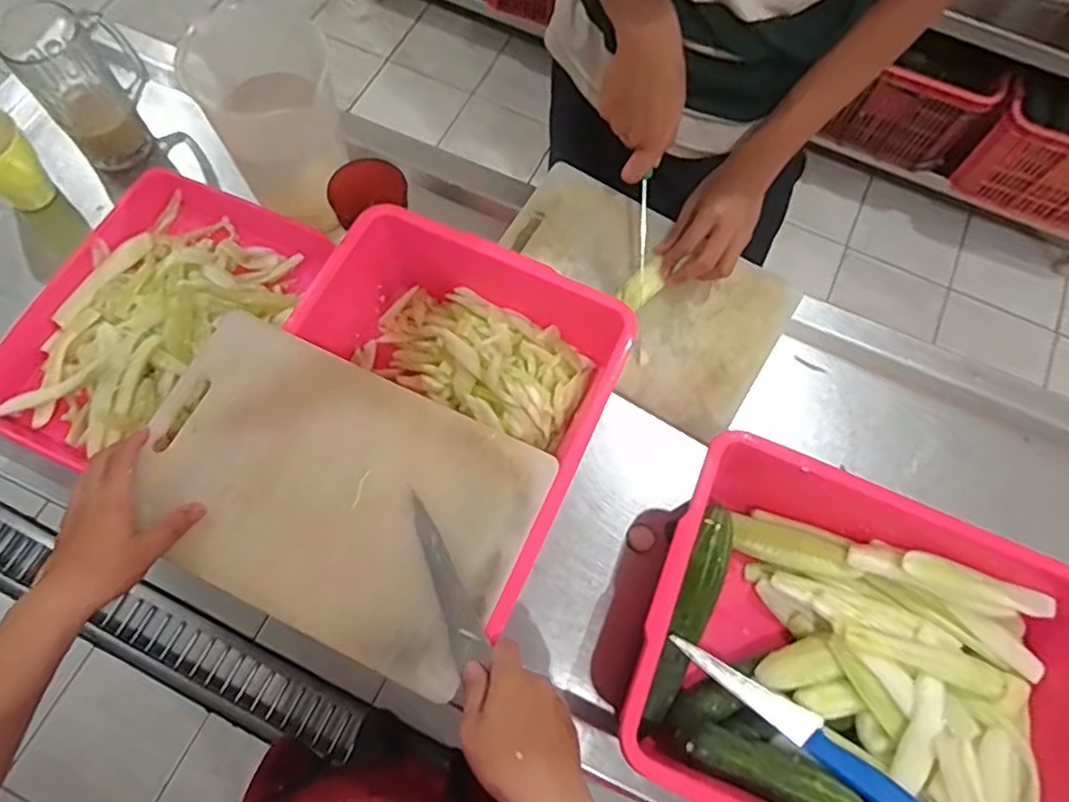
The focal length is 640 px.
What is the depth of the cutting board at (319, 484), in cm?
56.6
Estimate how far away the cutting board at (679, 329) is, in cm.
78.4
